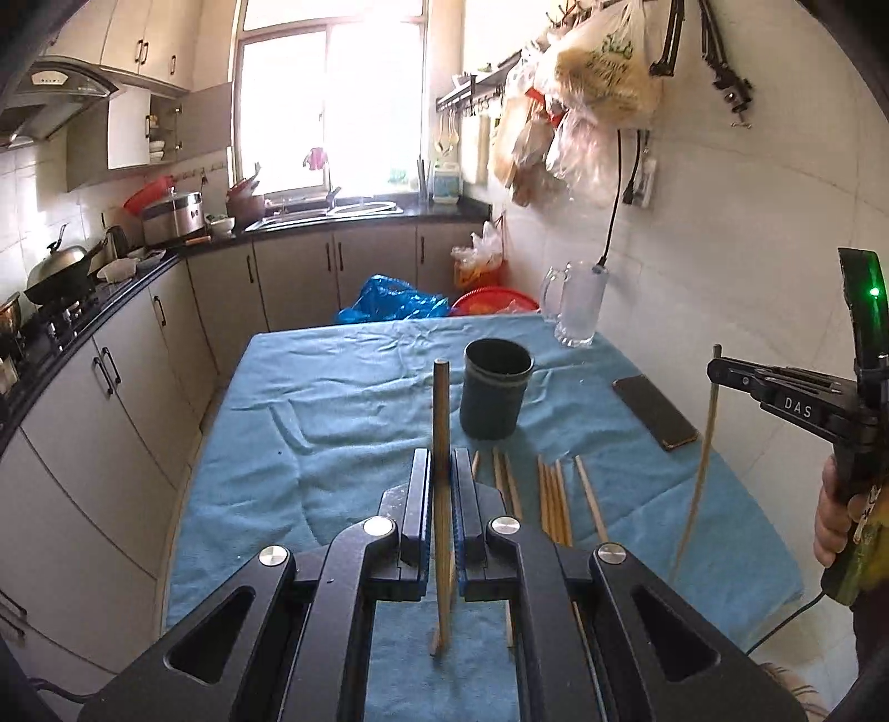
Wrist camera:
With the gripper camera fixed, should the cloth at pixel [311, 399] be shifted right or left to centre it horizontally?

right

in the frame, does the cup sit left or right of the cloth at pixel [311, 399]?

right

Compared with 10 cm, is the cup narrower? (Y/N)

Y

